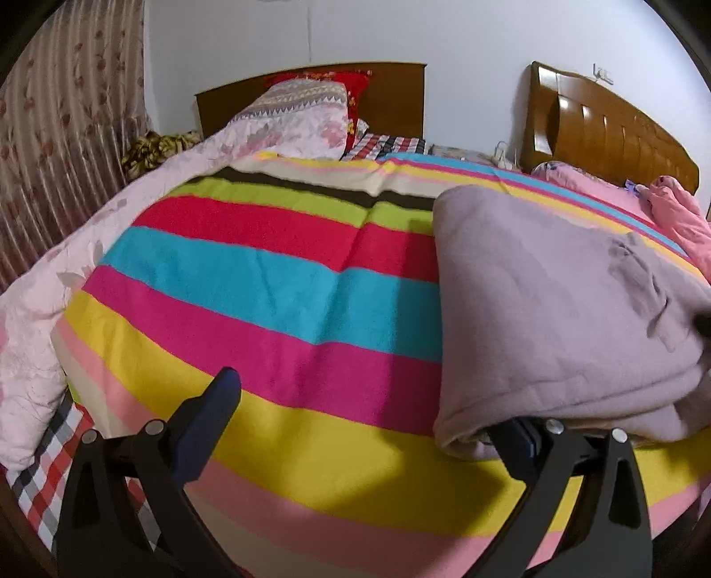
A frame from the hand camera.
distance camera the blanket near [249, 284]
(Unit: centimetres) Somewhere near 19.6 cm.
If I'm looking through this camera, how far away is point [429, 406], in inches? The depth is 4.8 in.
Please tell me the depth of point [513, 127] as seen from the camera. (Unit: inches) Somewhere near 46.9 in.
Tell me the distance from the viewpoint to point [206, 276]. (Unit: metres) Estimated at 0.203 m.
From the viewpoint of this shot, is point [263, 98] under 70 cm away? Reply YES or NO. NO
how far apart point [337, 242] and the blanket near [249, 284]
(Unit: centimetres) It's about 8.2 cm.
